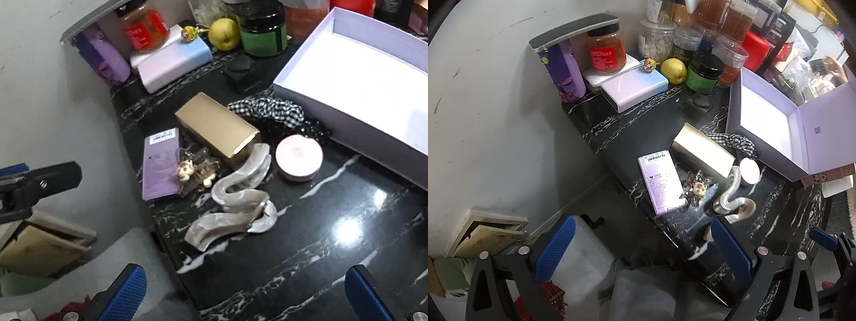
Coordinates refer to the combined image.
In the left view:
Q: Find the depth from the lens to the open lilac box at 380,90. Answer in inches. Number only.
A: 11.5
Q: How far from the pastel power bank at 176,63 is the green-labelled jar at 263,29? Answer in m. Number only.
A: 0.144
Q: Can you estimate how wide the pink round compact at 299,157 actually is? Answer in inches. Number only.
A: 2.1
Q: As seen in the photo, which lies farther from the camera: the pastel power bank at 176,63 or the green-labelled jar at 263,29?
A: pastel power bank
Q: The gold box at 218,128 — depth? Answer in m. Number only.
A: 0.268
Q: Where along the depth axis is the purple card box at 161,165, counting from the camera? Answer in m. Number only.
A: 0.281
